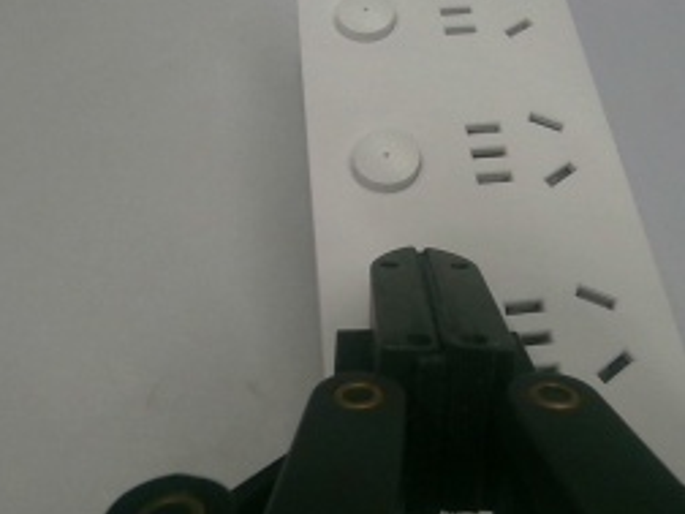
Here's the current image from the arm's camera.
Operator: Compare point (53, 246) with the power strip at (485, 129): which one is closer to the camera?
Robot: The power strip at (485, 129).
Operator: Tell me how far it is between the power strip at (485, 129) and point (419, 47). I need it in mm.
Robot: ~27 mm.
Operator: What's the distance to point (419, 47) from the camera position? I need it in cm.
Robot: ~14.0 cm.
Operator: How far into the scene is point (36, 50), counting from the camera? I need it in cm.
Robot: ~18.2 cm.
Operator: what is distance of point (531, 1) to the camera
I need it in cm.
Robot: ~14.5 cm.
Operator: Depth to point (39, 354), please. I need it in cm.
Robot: ~14.1 cm.
